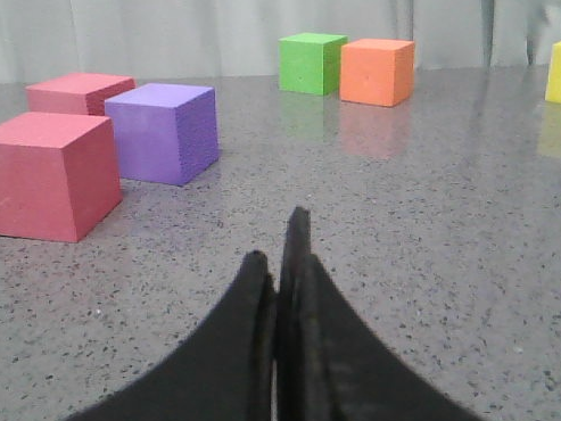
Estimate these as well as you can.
Checking point (79, 295) against point (213, 64), the one with less depth is point (79, 295).
The z-distance from the camera to point (252, 349) is 0.08 metres.
Measured point to point, point (272, 180) and point (252, 349) are 0.34 metres apart.
The photo places point (272, 180) at a depth of 0.42 metres.
The distance from the camera to point (483, 2) is 0.72 metres.
